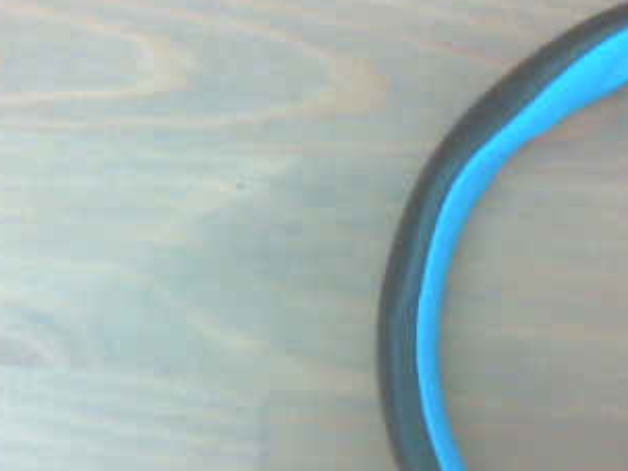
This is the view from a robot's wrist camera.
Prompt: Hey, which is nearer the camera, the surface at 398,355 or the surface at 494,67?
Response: the surface at 398,355

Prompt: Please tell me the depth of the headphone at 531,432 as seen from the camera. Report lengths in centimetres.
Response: 25.2 cm

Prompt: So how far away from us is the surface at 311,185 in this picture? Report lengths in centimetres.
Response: 25.5 cm

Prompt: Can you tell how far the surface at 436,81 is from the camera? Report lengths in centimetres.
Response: 26.1 cm

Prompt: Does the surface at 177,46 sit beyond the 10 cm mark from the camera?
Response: yep

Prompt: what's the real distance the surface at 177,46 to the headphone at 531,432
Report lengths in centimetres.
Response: 10.5 cm

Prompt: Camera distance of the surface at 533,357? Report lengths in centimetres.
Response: 25.4 cm

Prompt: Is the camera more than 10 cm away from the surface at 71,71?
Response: yep

